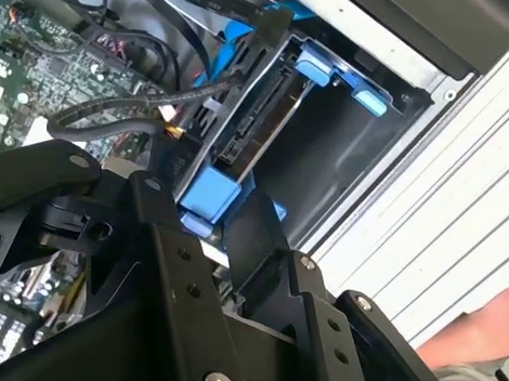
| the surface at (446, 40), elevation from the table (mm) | 164 |
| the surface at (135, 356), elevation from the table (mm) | 296 |
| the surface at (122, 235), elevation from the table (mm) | 256 |
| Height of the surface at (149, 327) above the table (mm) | 290 |
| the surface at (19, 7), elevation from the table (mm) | 17 |
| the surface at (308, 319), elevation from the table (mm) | 275 |
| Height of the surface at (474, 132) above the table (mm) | 0 |
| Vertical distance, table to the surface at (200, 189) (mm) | 149 |
